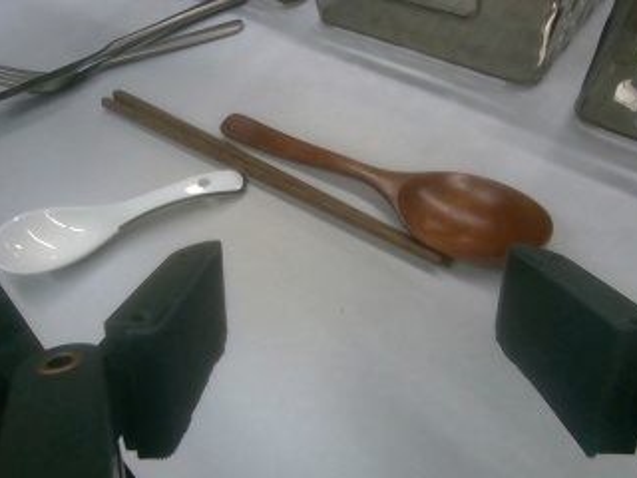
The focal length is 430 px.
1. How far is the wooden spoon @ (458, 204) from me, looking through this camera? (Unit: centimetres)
18.3 centimetres
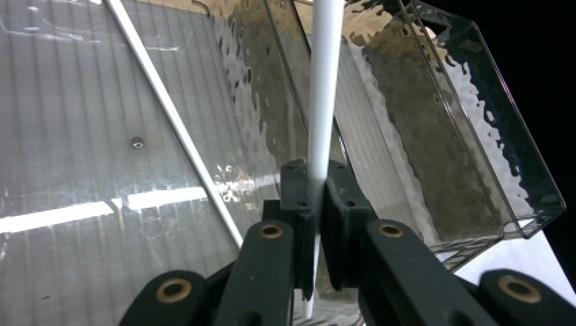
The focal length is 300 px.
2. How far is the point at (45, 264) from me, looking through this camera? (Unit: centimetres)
14.4 centimetres
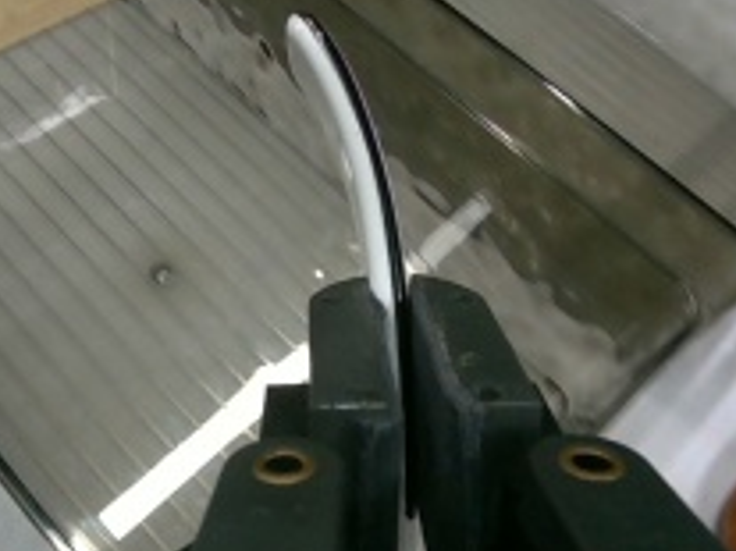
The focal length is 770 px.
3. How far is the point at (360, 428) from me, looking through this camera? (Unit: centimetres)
7.5 centimetres
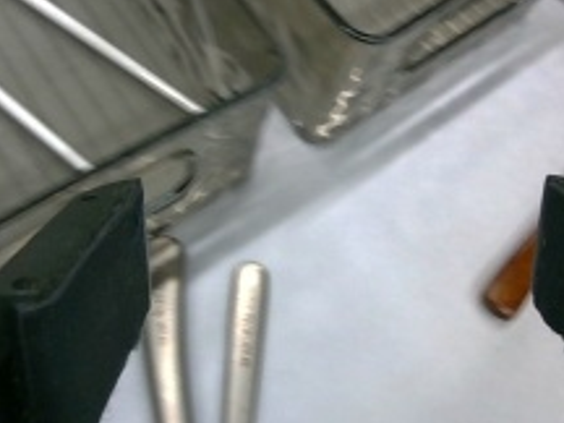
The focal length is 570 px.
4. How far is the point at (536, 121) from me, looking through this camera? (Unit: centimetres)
26.3 centimetres
